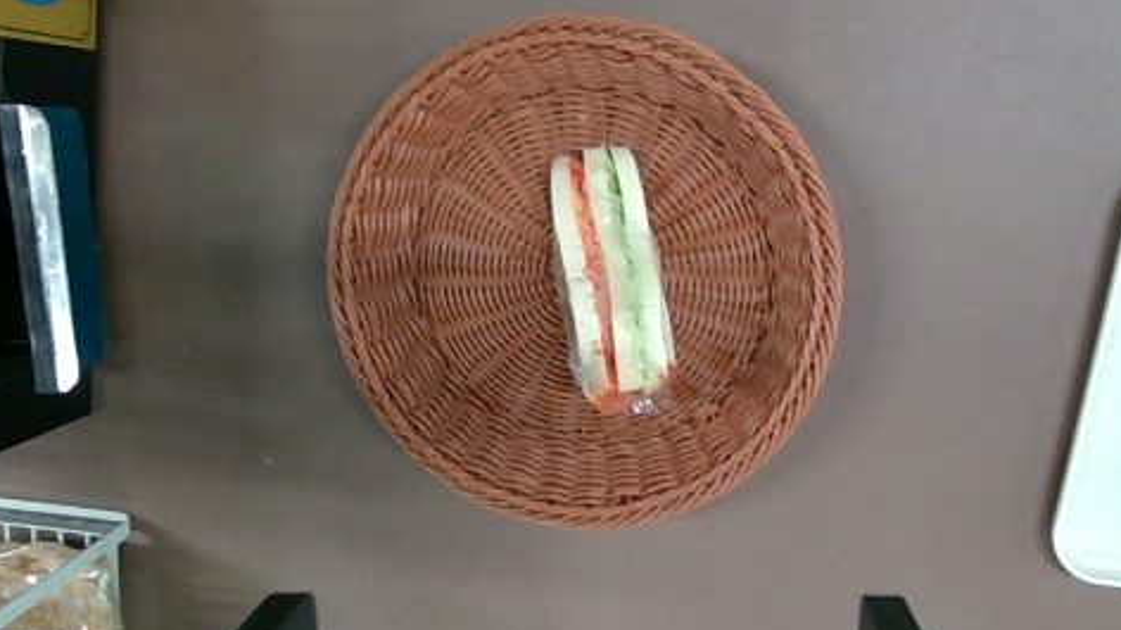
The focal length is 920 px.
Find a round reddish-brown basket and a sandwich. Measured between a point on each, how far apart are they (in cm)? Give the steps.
Round reddish-brown basket: at (445, 288), depth ≈ 57.1 cm
Sandwich: at (602, 231), depth ≈ 49.1 cm
Offset in the image plane ≈ 10.6 cm
Depth offset = 57.1 - 49.1 = 8.0 cm
Straight-line distance = √(offset in the image plane² + depth offset²) = √(10.6² + 8.0²) = 13.3 cm
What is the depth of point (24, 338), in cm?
51.1
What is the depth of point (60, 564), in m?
0.603
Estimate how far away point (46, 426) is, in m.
0.546
